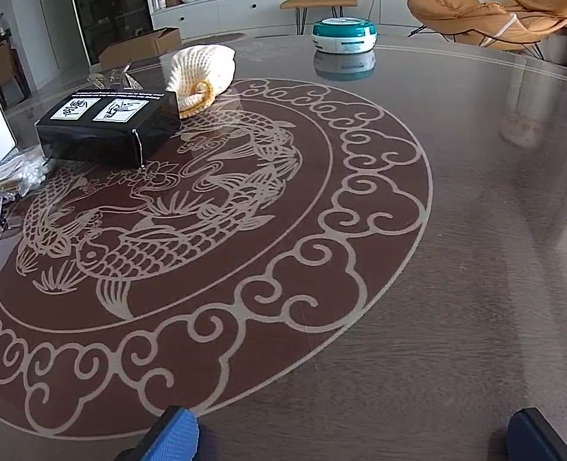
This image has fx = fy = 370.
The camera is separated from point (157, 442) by 8.4 centimeters.
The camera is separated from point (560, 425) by 8.6 centimeters.
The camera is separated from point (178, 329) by 14.1 centimeters.
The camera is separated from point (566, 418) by 8.7 centimeters.
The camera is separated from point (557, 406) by 9.1 centimeters.
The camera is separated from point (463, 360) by 11.2 centimeters.
